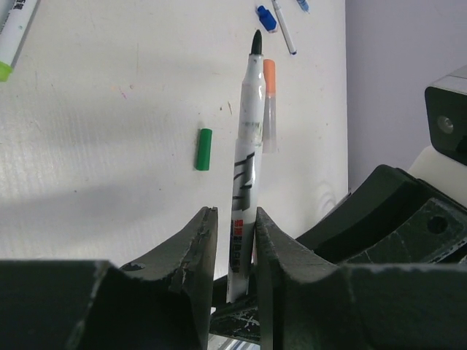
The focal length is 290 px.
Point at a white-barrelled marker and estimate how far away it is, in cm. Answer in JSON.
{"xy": [246, 146], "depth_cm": 10.3}
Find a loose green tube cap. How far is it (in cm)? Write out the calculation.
Location: (203, 149)
Edges: (202, 169), (207, 128)
Size in the image = sqrt((207 - 202)^2 + (169 - 128)^2) = 41 px
Actual size: about 4.1 cm
Distance = focal length * actual size / size in the image = 290 * 4.1 / 41 = 29.0 cm
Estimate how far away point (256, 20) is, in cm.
35.7
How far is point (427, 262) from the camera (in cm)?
11.4
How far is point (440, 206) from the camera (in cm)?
12.1
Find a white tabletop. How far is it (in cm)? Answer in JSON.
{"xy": [95, 146], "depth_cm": 19.9}
